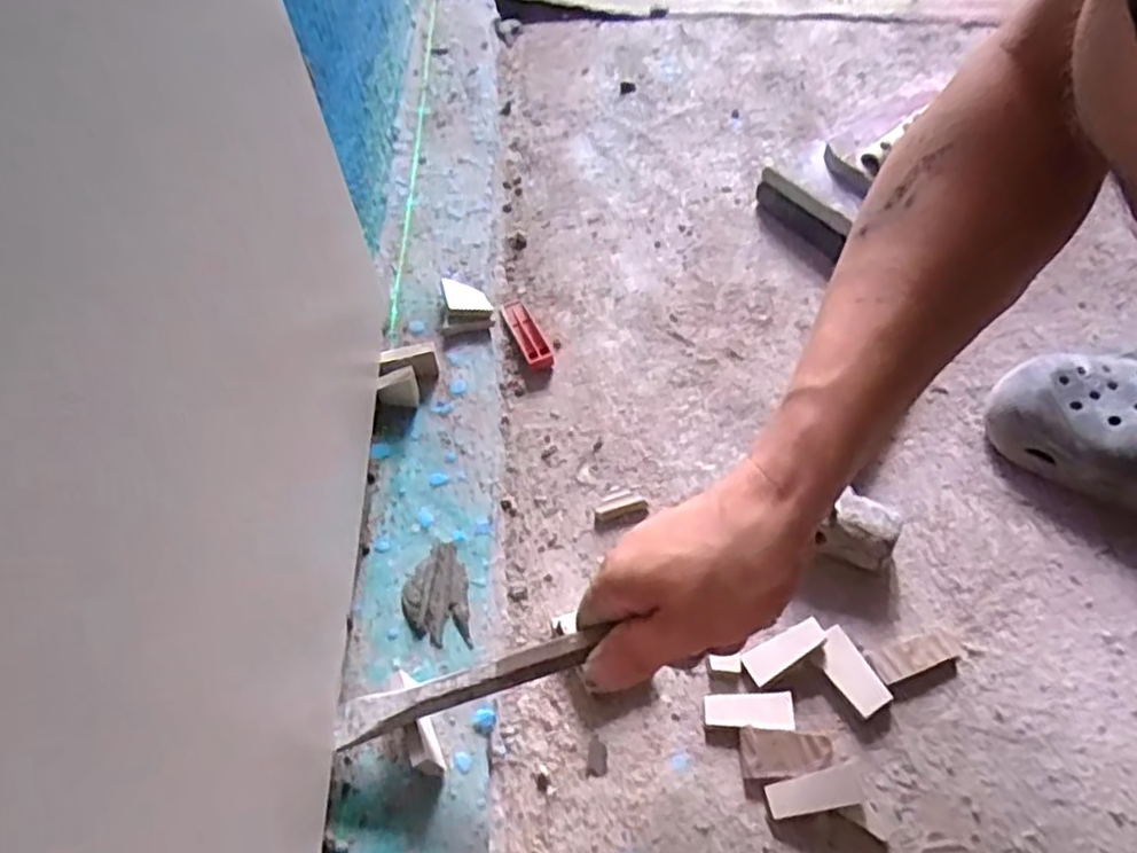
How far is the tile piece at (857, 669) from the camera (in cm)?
44.2
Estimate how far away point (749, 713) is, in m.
0.436
